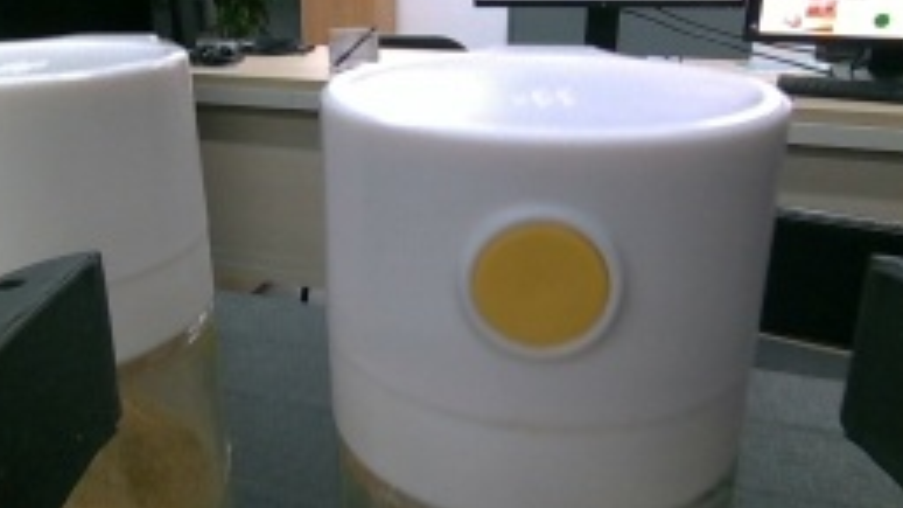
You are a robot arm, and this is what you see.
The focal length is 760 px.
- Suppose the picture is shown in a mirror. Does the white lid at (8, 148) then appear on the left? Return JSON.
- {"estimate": "no"}
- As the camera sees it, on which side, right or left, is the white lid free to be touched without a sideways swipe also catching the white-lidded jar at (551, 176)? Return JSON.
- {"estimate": "left"}
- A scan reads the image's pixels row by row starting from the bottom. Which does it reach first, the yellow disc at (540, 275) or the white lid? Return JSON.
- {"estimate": "the yellow disc"}
